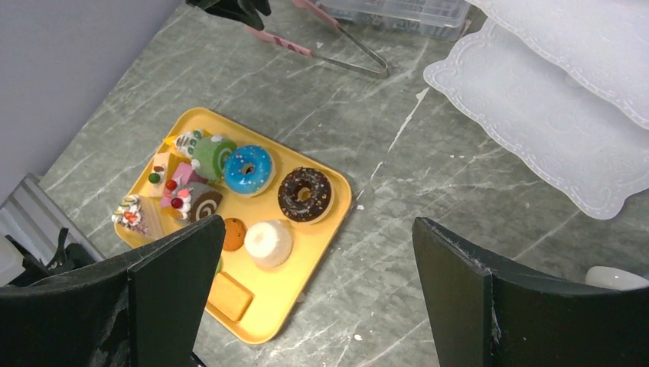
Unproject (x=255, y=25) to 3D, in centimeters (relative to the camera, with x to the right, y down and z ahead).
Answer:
(-9.7, -20.1, 42.5)

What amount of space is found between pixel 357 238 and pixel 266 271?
0.12 meters

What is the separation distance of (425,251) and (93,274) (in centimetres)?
10.7

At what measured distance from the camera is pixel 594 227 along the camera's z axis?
324 millimetres

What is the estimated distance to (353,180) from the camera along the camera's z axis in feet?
1.35

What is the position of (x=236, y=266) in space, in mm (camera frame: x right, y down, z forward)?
(-117, 105, 413)

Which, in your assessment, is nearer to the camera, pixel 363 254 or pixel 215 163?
pixel 363 254

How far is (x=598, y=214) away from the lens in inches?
12.09

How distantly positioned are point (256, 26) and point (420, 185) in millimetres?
288

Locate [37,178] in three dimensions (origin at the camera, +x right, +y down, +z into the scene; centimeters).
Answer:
(-52.0, -0.6, 58.3)

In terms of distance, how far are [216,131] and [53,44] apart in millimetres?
308

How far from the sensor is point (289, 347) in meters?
0.37

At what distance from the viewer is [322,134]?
443mm

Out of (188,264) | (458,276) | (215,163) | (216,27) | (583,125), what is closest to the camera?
(458,276)

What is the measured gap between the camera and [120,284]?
0.08m

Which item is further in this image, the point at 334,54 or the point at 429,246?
the point at 334,54

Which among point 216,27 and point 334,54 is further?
point 216,27

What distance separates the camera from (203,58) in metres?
0.55

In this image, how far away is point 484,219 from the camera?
0.35 meters

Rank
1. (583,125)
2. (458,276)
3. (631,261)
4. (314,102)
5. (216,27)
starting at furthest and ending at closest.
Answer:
(216,27)
(314,102)
(583,125)
(631,261)
(458,276)

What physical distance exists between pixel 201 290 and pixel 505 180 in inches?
13.32

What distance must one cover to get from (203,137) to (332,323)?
0.29 metres

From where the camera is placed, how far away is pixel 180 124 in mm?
508
